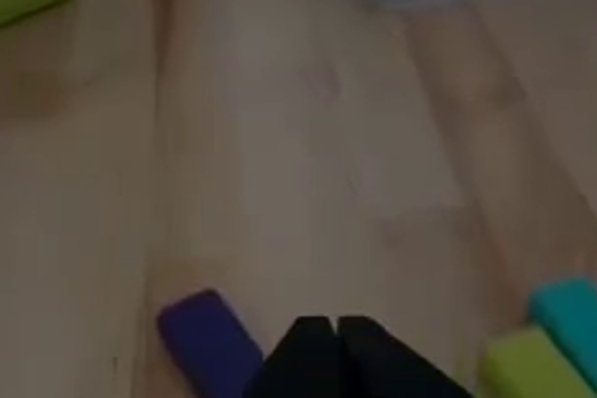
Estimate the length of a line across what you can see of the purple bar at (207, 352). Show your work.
Physical size ≈ 2.7 cm
Edges: (180, 371), (246, 327)
Size in the image = √((246 - 180)² + (371 - 327)²) = 79 px
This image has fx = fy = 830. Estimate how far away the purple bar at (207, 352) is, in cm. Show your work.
Distance from the camera = focal length × physical size / size in the image = 830 × 2.7 / 79 = 28.4 cm
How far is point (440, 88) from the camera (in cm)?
41.7
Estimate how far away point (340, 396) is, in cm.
8.1
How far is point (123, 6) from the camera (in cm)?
49.0
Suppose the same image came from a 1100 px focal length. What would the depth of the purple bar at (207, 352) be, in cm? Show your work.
Distance from the camera = focal length × physical size / size in the image = 1100 × 2.7 / 79 = 37.6 cm
